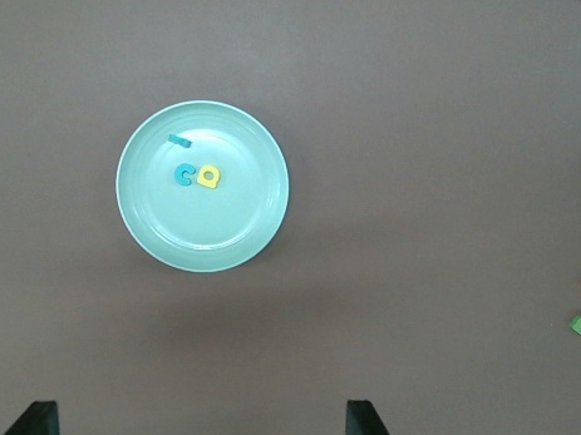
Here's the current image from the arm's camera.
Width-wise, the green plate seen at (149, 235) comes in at 19.8 cm.
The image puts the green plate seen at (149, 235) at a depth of 57.5 cm.
